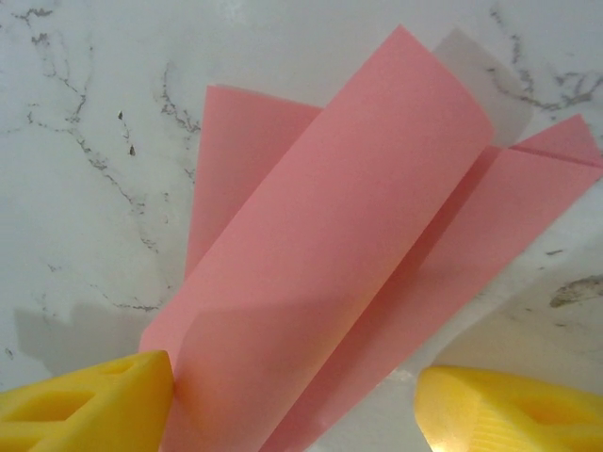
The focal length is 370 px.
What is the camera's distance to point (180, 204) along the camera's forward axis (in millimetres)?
104

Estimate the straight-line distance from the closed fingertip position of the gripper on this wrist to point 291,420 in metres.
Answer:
0.02

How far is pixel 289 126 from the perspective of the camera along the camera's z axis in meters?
0.09

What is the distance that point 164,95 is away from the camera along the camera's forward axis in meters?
0.10

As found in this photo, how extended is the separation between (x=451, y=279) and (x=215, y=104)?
69 millimetres

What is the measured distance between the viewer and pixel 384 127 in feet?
0.23

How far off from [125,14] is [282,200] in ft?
0.22

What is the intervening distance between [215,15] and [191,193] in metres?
0.04

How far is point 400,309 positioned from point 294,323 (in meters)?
0.02

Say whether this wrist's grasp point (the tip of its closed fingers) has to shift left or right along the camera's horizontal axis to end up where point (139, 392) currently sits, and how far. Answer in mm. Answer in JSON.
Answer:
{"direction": "left", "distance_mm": 34}

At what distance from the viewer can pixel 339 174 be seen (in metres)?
0.07

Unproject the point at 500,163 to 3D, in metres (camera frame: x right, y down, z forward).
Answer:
(0.039, -0.013, 0.071)

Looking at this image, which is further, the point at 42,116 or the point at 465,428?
the point at 42,116

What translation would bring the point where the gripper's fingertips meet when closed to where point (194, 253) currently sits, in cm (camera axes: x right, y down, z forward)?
(-3.1, -2.9, 1.2)

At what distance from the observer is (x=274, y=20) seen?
83mm

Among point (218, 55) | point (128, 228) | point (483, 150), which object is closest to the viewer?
point (483, 150)

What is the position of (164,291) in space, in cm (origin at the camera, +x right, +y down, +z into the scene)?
(-4.2, 1.9, 11.4)

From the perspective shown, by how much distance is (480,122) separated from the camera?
0.226ft

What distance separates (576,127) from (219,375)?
0.298 feet

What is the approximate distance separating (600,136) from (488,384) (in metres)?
0.05

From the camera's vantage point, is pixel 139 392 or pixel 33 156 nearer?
pixel 139 392

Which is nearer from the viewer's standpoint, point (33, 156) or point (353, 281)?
point (353, 281)

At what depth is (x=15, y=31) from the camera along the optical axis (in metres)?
0.11

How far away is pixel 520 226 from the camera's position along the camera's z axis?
0.239 feet

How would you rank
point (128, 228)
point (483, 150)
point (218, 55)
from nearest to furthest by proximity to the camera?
point (483, 150), point (218, 55), point (128, 228)

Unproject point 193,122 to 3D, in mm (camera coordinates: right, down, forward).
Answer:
(-28, -28, 97)

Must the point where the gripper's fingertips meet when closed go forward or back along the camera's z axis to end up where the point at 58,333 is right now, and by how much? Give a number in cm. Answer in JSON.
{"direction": "forward", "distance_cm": 4.6}
